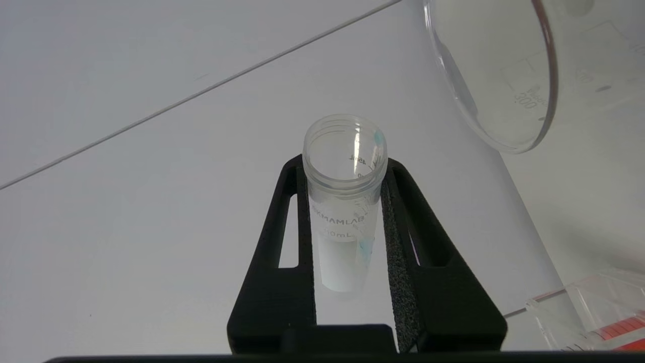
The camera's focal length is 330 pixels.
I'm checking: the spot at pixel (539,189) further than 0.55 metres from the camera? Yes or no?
no

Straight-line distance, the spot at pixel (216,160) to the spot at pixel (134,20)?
0.250 metres

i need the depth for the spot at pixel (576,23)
0.161 metres

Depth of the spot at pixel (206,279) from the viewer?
0.430 metres

